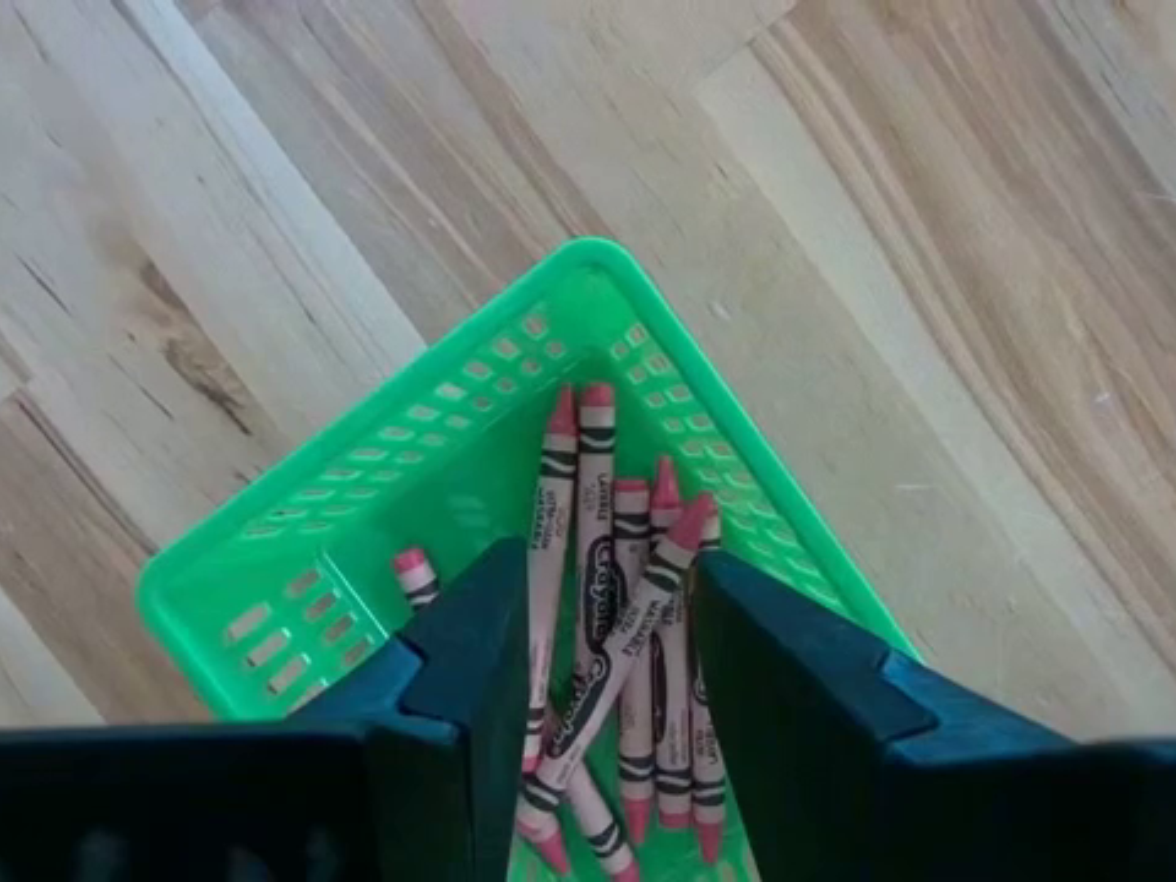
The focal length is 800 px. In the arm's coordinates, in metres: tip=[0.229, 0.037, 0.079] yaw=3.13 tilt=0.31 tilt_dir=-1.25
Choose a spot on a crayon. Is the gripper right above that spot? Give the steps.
Crayon: at (559, 442)
Going straight down, the gripper lands at: (638, 496)
Gap right in the image ~ -0.019 m
Gap up in the image ~ 0.013 m
Image right, in the arm's axes = (cos(yaw), sin(yaw)) = (cos(3.13), sin(3.13)) = (-1.000, 0.012)
Image up, in the arm's axes = (-sin(yaw), cos(yaw)) = (-0.012, -1.000)
Move = gap right * image right + gap up * image up = -0.019 * (-1.000, 0.012) + 0.013 * (-0.012, -1.000) = (0.019, -0.013) m
Goal = tip + move = (0.229, 0.037) + (0.019, -0.013) = (0.248, 0.024) m
Length of the move = sqrt(0.019**2 + (-0.013)**2) = 0.023 m
Lined up (within 0.02 m)? 0.023 >= 0.02, so no
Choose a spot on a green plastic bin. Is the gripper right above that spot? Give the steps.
Green plastic bin: at (273, 603)
Going straight down, the gripper lands at: (638, 496)
Gap right in the image ~ -0.081 m
Gap up in the image ~ -0.022 m
Image right, in the arm's axes = (cos(yaw), sin(yaw)) = (cos(3.13), sin(3.13)) = (-1.000, 0.012)
Image up, in the arm's axes = (-sin(yaw), cos(yaw)) = (-0.012, -1.000)
Move = gap right * image right + gap up * image up = -0.081 * (-1.000, 0.012) + (-0.022) * (-0.012, -1.000) = (0.081, 0.021) m
Goal = tip + move = (0.229, 0.037) + (0.081, 0.021) = (0.310, 0.058) m
Length of the move = sqrt(0.081**2 + 0.021**2) = 0.084 m
Lined up (within 0.02 m)? 0.084 >= 0.02, so no
